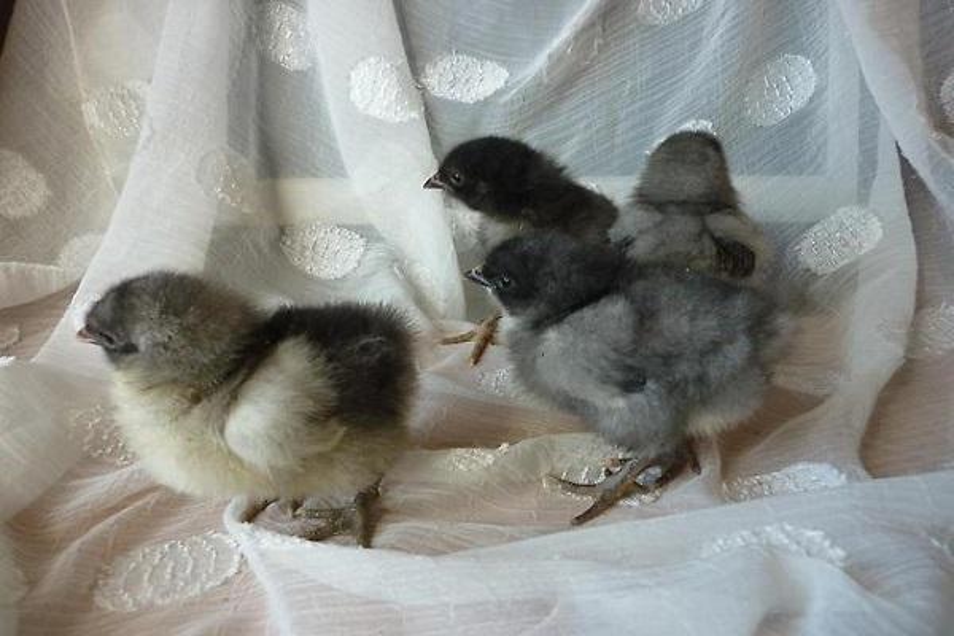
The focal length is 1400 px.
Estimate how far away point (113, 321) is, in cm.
33.8
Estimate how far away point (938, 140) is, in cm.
41.7
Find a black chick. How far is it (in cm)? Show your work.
Pixel: (632, 350)
Endpoints: (473, 271), (752, 411)
Size in pixels = sqrt((752 - 473)**2 + (411 - 271)**2) = 312 px
Actual size ~ 8.0 cm
Depth = focal length * actual size / size in pixels = 1400 * 8.0 / 312 = 35.9 cm
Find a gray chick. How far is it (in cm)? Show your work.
Pixel: (259, 396)
Endpoints: (78, 333), (406, 447)
Size in pixels = sqrt((406 - 78)**2 + (447 - 333)**2) = 347 px
Actual size ~ 8.5 cm
Depth = focal length * actual size / size in pixels = 1400 * 8.5 / 347 = 34.3 cm
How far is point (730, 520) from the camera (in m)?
0.331
